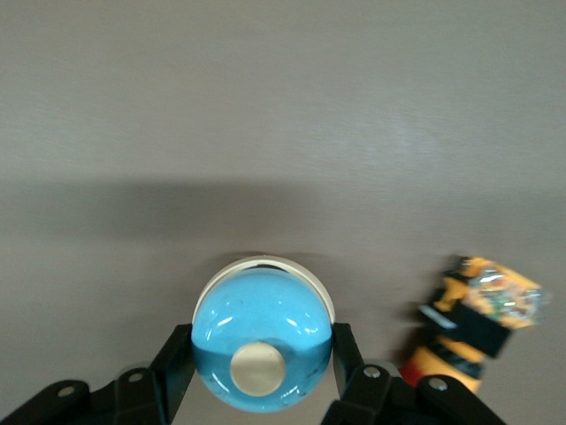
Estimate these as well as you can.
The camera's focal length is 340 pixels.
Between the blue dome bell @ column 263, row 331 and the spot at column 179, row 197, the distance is 8.5 cm.
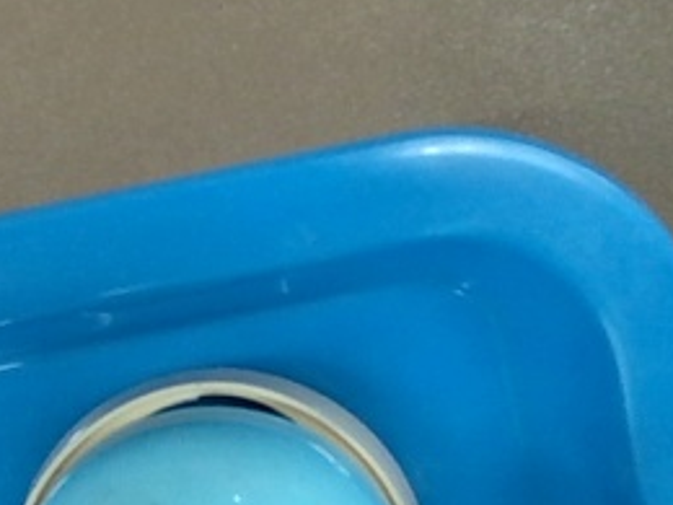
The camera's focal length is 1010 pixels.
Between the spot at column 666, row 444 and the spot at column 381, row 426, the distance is 4.5 cm.
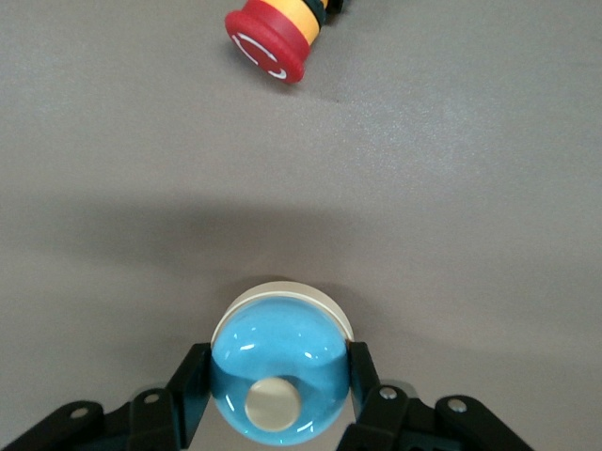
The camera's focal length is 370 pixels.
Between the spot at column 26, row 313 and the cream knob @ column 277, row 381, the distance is 15.4 cm.
